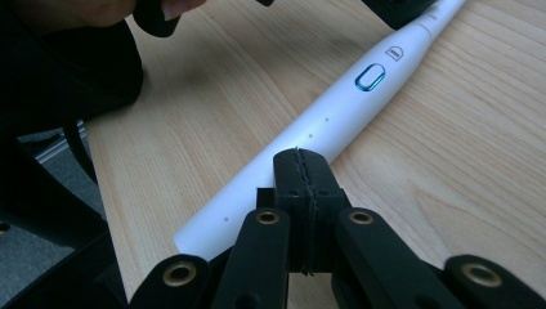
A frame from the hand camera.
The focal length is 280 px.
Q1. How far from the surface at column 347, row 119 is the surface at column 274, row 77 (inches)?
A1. 2.4 in

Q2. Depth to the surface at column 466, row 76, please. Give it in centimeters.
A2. 13.8 cm

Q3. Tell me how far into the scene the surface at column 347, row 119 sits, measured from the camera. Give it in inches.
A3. 4.9 in

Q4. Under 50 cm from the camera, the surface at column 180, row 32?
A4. yes

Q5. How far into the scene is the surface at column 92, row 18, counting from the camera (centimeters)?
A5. 14.1 cm

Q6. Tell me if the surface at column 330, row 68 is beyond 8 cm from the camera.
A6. yes

